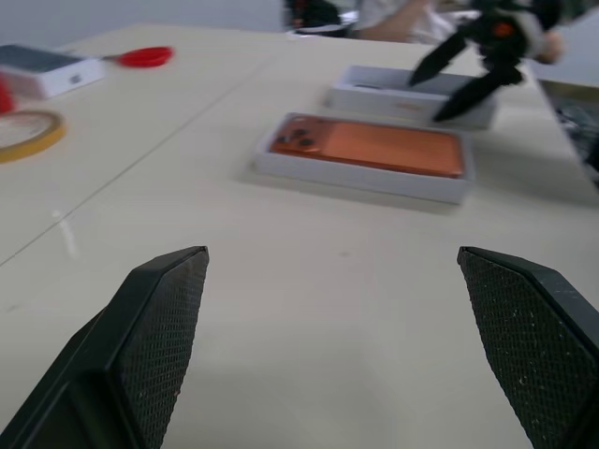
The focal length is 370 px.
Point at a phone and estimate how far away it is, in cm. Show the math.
Pixel: (408, 150)
Edges: (275, 135), (461, 156)
Apparent span = sqrt((461 - 275)**2 + (156 - 135)**2) = 187 px
Real span ~ 15.9 cm
Distance from the camera = focal length * real span / apparent span = 370 * 15.9 / 187 = 31.5 cm
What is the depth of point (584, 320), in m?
0.062
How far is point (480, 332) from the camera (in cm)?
9.2
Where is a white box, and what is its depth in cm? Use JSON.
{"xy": [365, 178], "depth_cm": 29.3}
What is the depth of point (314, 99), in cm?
45.3
